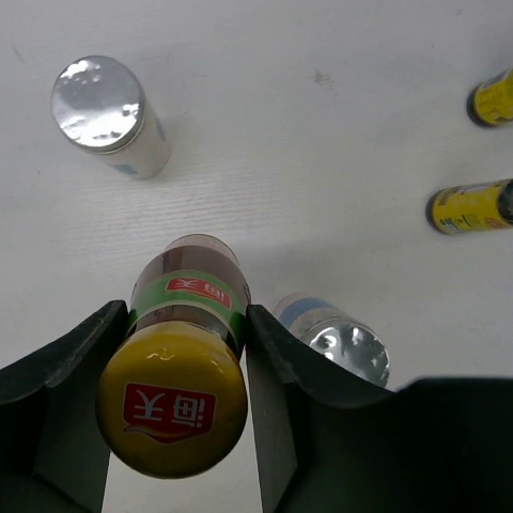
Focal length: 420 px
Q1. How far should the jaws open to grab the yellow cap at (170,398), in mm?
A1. About 33 mm

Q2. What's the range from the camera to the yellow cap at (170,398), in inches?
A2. About 3.5 in

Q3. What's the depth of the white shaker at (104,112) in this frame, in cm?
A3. About 25.9 cm

